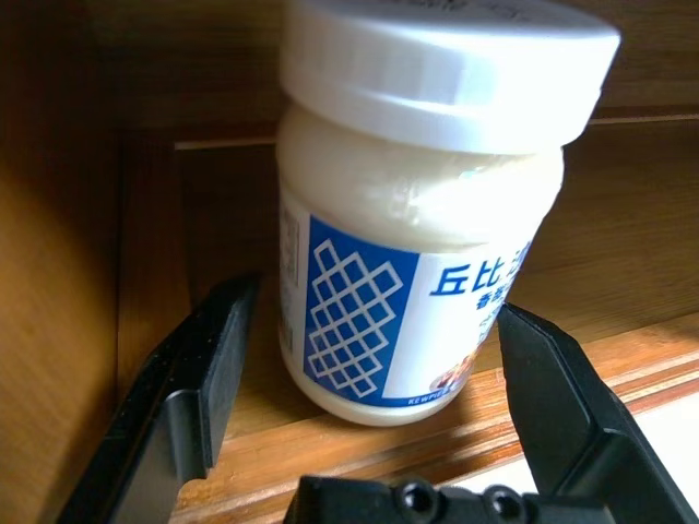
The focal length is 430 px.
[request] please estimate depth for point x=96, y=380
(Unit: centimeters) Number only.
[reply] 10.4
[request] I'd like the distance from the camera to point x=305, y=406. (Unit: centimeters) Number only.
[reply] 12.0
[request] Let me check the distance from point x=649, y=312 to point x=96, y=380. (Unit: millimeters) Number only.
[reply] 186
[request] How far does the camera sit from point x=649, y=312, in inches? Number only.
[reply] 6.4
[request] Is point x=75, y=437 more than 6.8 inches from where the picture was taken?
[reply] no
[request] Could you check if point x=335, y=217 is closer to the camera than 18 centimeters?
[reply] yes
